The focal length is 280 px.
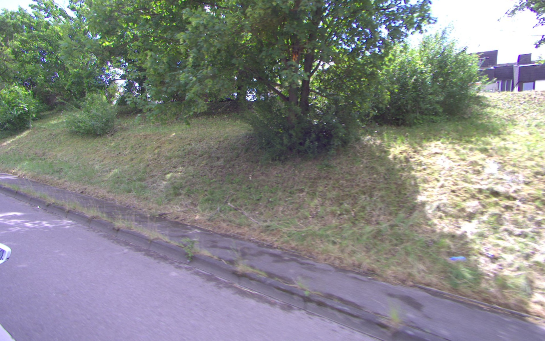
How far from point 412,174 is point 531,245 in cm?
266

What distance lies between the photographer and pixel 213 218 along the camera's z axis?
6.68m

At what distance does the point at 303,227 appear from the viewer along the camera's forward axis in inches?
237

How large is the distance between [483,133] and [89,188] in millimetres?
12797

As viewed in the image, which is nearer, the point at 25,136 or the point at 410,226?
the point at 410,226

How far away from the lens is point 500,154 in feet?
22.4

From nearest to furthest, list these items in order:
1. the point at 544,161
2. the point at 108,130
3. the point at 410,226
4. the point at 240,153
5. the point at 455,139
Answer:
the point at 410,226 < the point at 544,161 < the point at 455,139 < the point at 240,153 < the point at 108,130

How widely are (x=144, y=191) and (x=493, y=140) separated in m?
10.4

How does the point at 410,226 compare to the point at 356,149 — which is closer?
the point at 410,226

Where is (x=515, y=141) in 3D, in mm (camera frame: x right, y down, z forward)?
(6569, -956, 7600)

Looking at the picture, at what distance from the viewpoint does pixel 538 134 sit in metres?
8.07

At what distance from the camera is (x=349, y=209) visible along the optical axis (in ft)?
20.4

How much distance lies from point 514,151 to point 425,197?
2.98m

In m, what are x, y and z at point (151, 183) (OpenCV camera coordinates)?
(-4.03, 0.18, 9.22)

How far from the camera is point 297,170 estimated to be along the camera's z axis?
817 centimetres

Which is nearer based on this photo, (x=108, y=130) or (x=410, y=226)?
(x=410, y=226)

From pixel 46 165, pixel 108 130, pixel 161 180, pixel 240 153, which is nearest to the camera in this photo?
pixel 161 180

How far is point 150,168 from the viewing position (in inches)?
399

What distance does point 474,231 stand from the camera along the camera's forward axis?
4977 millimetres

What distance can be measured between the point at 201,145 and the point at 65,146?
858 cm

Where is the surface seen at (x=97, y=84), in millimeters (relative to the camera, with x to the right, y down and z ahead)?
(-12051, -6146, 19133)

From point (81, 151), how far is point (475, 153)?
51.0ft

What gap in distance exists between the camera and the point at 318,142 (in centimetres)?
881
